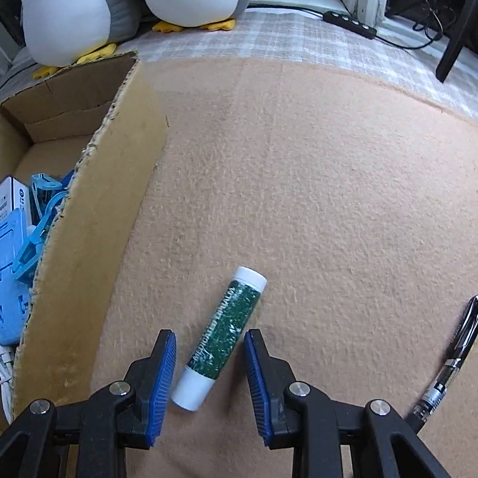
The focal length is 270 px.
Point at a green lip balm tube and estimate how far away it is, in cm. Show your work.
Position in the image: (221, 336)
Edges: (204, 332), (233, 347)
Size in the image = √((233 - 204)² + (347 - 332)²) = 33 px
Real size ≈ 1.5 cm
Distance = focal length × real size / size in the image = 270 × 1.5 / 33 = 12.3 cm
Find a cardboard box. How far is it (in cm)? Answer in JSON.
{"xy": [94, 118], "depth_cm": 16.9}
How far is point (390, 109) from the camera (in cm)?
15.1
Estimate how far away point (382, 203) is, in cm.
13.3
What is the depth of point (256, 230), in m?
0.14
